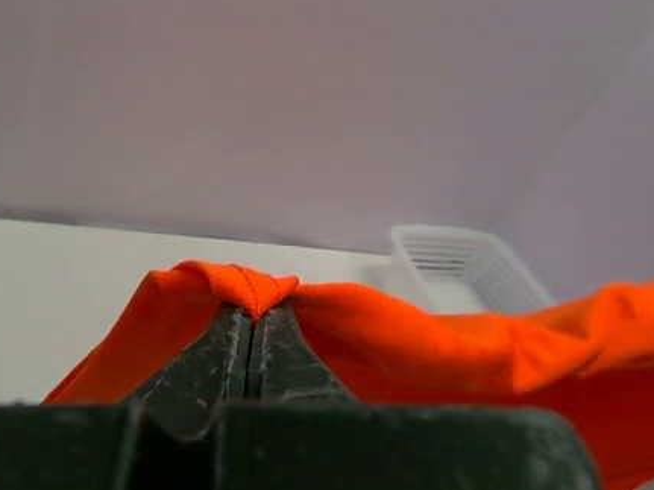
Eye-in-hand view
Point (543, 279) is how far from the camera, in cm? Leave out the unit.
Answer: 105.0
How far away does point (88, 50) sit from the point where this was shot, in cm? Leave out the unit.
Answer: 66.1
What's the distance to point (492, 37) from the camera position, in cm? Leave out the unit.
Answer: 84.3
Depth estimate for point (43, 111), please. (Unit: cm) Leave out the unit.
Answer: 69.2
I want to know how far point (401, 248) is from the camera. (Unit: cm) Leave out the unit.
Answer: 94.0
